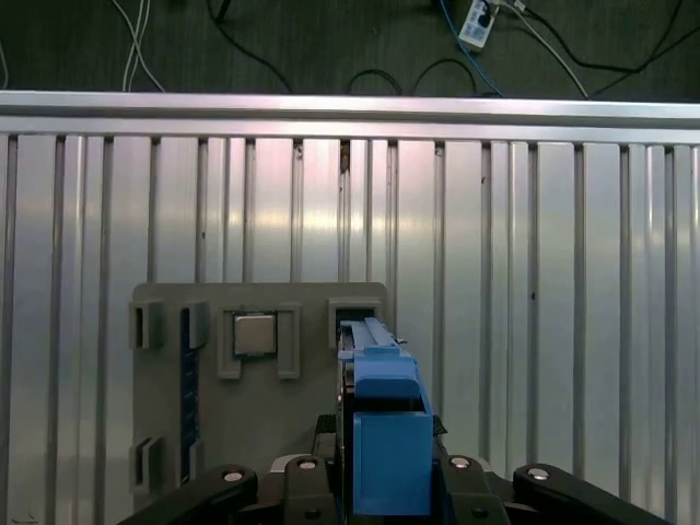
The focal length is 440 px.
range to the thin blue-edged memory stick at (x=188, y=383) = 33.4 cm.
the small square processor chip at (x=254, y=334) width (real) = 3.1 cm.
distance the small square processor chip at (x=254, y=334) to the blue plastic bracket at (x=387, y=438) = 24.4 cm.
more distant: the small square processor chip at (x=254, y=334) or the blue plastic bracket at (x=387, y=438) = The small square processor chip.
